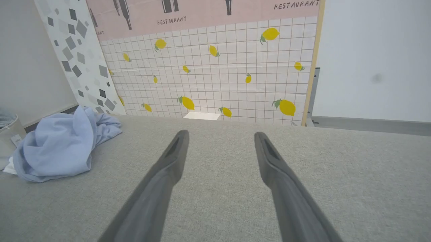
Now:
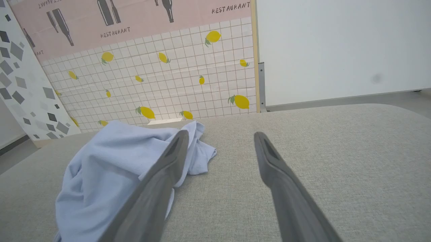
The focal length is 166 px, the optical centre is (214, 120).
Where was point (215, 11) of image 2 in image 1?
[278, 7]
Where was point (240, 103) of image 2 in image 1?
[285, 108]
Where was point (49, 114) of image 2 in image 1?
[100, 90]
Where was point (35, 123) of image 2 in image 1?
[88, 96]
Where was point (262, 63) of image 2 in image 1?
[318, 68]
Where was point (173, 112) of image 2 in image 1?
[212, 107]
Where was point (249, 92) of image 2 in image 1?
[298, 98]
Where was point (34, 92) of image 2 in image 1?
[91, 68]
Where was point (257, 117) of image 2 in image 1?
[319, 132]
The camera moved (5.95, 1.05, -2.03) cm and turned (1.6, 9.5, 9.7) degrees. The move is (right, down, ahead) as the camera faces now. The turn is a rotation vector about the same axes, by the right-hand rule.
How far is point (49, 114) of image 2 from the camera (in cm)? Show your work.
Same point in image 1: (100, 90)
Lens distortion: too large to triangulate
Estimated depth ~ 105.5 cm
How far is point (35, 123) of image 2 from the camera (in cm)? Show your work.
Same point in image 1: (88, 96)
Lens distortion: too large to triangulate
Estimated depth ~ 110.8 cm
